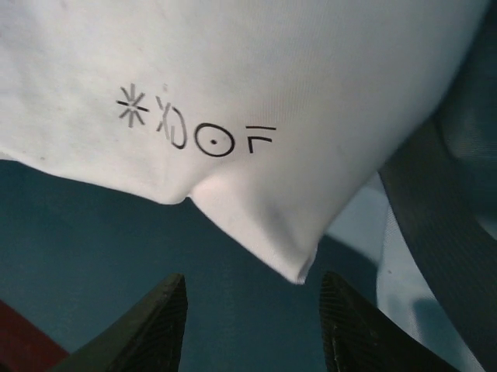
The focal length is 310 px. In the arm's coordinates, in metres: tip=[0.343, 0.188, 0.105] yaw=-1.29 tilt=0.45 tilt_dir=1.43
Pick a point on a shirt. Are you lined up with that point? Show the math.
Shirt: at (272, 77)
Where the gripper would land: (268, 266)
Error right in the image ≈ 0.002 m
Error up in the image ≈ 0.063 m
Image right, in the arm's axes = (cos(yaw), sin(yaw)) = (cos(-1.29), sin(-1.29)) = (0.277, -0.961)
Image up, in the arm's axes = (-sin(yaw), cos(yaw)) = (0.961, 0.277)
Move = error right · image right + error up · image up = 0.002 · (0.277, -0.961) + 0.063 · (0.961, 0.277) = (0.061, 0.016) m
New position = tip + move = (0.343, 0.188) + (0.061, 0.016) = (0.404, 0.204) m
Length of the move = √(0.061² + 0.016²) = 0.063 m
Lined up (within 0.02 m)? 0.063 ≥ 0.02, so no
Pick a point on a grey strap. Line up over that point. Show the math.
Grey strap: at (435, 201)
Where the gripper would land: (268, 266)
Error right in the image ≈ 0.051 m
Error up in the image ≈ 0.022 m
Image right, in the arm's axes = (cos(yaw), sin(yaw)) = (cos(-1.29), sin(-1.29)) = (0.277, -0.961)
Image up, in the arm's axes = (-sin(yaw), cos(yaw)) = (0.961, 0.277)
Move = error right · image right + error up · image up = 0.051 · (0.277, -0.961) + 0.022 · (0.961, 0.277) = (0.035, -0.043) m
New position = tip + move = (0.343, 0.188) + (0.035, -0.043) = (0.378, 0.145) m
Length of the move = √(0.035² + (-0.043)²) = 0.055 m
Lined up before the move (within 0.02 m)? 0.055 ≥ 0.02, so no
